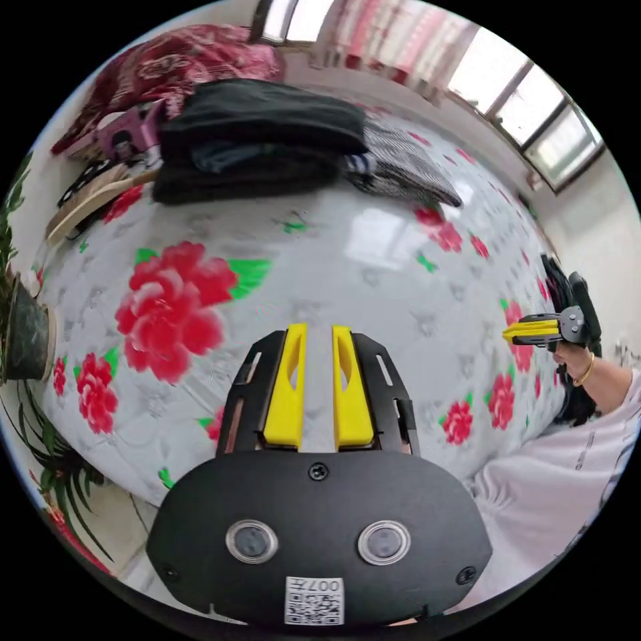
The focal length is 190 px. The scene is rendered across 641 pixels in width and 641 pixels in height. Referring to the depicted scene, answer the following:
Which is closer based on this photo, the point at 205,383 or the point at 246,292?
the point at 205,383

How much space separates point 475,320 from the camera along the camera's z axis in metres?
0.231

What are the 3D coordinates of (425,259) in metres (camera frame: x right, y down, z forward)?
(0.149, -0.095, 0.237)

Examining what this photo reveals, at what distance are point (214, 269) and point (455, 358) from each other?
30.4cm

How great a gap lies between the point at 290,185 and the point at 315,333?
0.192m

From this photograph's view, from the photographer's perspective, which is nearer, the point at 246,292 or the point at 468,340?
the point at 246,292

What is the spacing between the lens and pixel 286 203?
21.4 cm

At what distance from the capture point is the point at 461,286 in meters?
0.242

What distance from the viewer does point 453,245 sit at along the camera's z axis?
26.5cm

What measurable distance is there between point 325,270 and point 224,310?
112 mm

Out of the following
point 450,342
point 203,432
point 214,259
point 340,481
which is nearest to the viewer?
point 340,481

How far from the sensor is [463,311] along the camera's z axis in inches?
9.01

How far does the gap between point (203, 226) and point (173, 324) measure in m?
0.124

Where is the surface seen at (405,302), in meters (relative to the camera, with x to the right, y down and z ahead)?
(0.098, -0.028, 0.209)

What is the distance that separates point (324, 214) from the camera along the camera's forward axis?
0.221 metres

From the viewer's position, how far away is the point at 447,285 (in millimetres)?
234

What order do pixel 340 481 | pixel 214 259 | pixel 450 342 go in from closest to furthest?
pixel 340 481 → pixel 214 259 → pixel 450 342

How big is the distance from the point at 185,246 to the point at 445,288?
1.102 ft

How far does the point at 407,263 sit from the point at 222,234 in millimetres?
235

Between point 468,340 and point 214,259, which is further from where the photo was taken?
point 468,340

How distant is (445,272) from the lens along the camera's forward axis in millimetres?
240

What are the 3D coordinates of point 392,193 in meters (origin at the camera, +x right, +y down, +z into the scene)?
(0.104, -0.197, 0.229)

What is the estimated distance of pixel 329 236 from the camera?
0.695 ft
